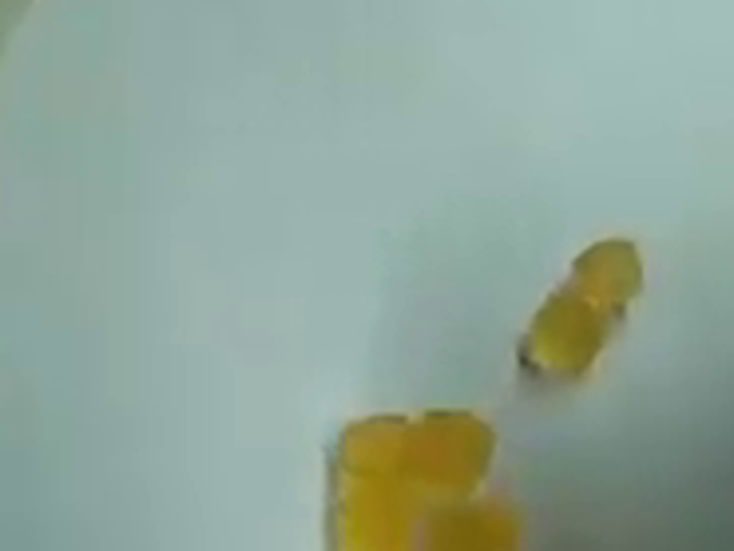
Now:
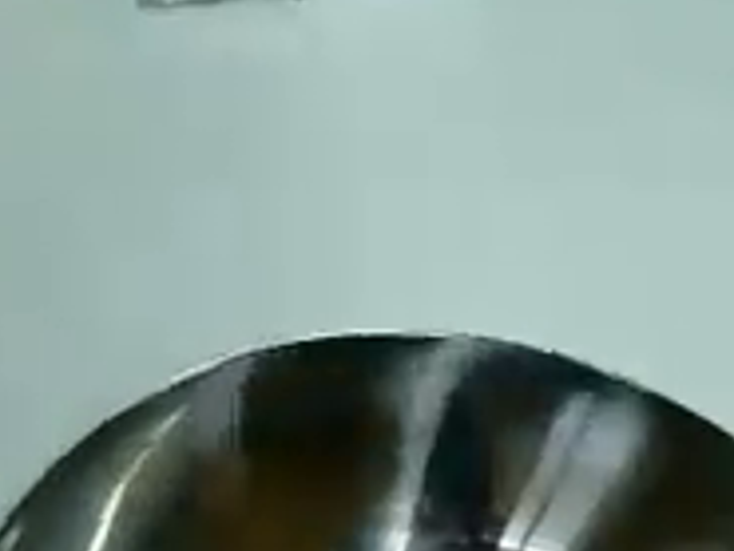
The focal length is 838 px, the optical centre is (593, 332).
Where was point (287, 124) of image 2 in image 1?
out of view
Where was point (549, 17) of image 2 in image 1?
out of view
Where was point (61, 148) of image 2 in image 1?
out of view
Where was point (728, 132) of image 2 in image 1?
out of view
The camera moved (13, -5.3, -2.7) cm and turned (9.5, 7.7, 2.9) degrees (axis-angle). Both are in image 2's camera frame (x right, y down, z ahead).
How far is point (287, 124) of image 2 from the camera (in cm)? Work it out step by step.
Match in image 1: out of view, so can't triangulate
Estimated depth: about 40.4 cm
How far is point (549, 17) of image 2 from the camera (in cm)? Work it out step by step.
Match in image 1: out of view, so can't triangulate
Estimated depth: about 61.8 cm
